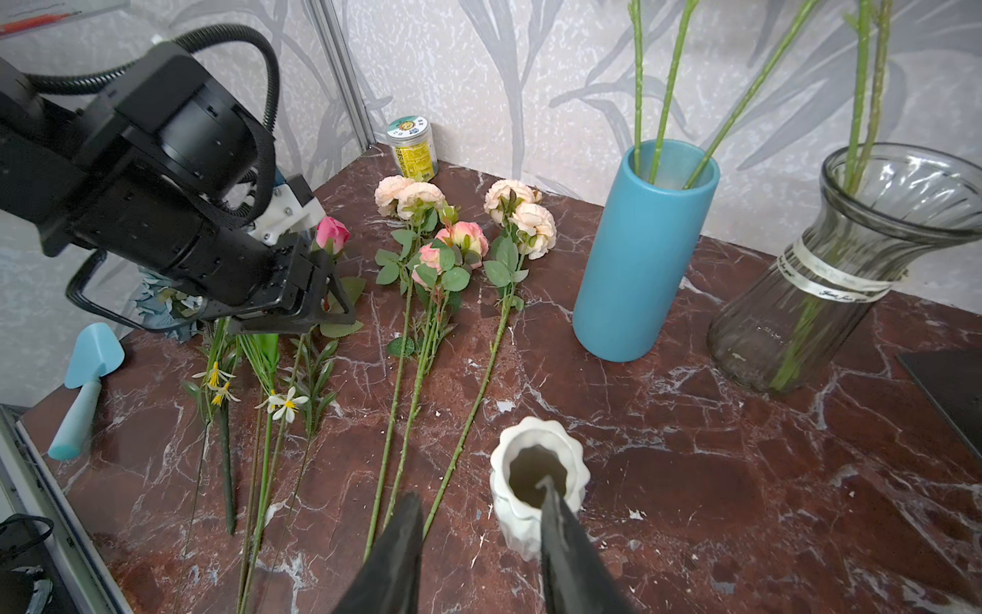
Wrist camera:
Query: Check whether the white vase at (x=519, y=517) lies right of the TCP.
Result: Yes
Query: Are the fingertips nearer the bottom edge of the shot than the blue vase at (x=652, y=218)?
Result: Yes
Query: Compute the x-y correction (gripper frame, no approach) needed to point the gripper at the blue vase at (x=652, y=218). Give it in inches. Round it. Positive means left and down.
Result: (-5, -1)
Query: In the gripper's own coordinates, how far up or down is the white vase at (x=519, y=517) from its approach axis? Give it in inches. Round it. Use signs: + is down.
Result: 3
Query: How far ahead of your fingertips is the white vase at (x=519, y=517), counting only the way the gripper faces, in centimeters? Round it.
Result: 5
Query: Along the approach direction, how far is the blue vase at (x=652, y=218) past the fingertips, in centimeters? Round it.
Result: 21
